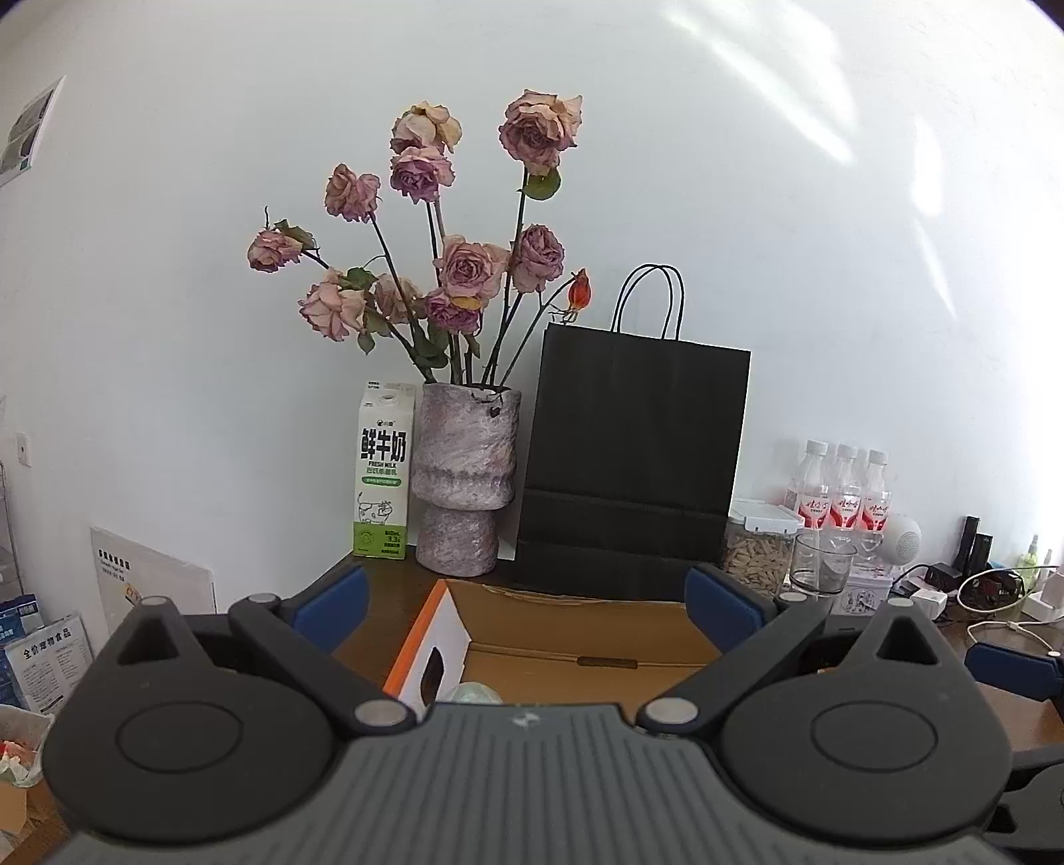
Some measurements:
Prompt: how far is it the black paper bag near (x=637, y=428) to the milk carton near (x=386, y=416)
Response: ~0.319 metres

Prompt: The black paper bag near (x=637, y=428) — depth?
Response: ~0.592 metres

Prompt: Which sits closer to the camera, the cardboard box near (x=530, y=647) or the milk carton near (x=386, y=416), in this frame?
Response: the cardboard box

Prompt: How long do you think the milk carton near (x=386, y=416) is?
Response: ~0.234 metres

